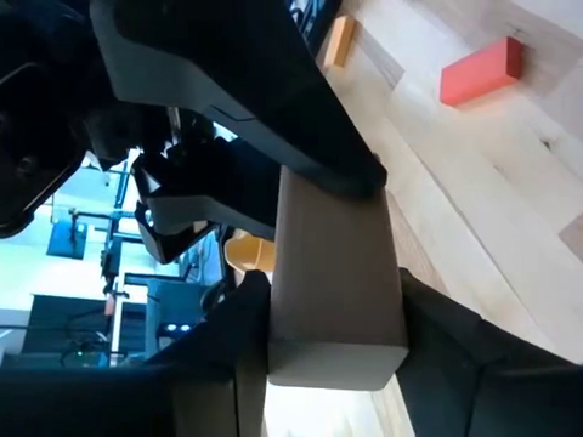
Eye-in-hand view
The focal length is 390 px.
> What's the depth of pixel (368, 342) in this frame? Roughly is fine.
The camera sees pixel (368, 342) at a depth of 79 millimeters.
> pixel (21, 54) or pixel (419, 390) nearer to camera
Between pixel (419, 390) and pixel (21, 54), the nearer to the camera turns out to be pixel (419, 390).
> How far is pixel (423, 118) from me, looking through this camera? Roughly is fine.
The depth of pixel (423, 118) is 365 millimeters.
